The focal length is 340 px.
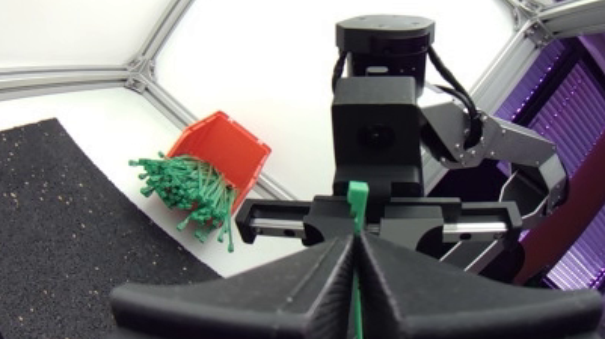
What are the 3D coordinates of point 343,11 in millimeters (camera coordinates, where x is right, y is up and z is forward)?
(86, 366, 729)

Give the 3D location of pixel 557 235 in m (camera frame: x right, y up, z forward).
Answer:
(1.676, -0.481, 1.796)

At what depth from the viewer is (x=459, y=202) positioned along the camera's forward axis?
16.9 centimetres

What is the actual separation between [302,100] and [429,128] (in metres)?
0.576

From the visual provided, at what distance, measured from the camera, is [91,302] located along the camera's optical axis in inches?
11.60

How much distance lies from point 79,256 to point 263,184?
0.531 meters

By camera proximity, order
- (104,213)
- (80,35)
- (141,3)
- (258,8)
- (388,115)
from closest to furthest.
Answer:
(388,115)
(104,213)
(80,35)
(141,3)
(258,8)

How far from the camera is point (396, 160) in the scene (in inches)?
7.00

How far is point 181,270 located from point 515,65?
0.808 meters

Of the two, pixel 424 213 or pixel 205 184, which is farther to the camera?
pixel 205 184

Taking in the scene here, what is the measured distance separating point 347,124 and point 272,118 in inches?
26.20

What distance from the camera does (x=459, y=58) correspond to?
0.718 meters

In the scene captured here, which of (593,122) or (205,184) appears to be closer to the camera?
(205,184)

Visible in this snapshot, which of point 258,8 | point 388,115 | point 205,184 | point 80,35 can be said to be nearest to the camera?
point 388,115

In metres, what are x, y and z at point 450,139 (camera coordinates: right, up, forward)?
(0.118, 0.024, 0.255)

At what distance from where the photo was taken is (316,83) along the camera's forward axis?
78.3 cm

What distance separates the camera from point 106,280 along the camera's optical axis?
1.089ft

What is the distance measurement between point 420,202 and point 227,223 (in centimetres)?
36.9

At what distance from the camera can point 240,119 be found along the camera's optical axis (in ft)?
2.723

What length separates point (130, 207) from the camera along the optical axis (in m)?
0.462

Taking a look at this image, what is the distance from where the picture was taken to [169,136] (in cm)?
74.8

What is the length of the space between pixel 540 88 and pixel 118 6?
271.8 centimetres

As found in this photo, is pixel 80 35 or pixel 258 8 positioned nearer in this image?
pixel 80 35
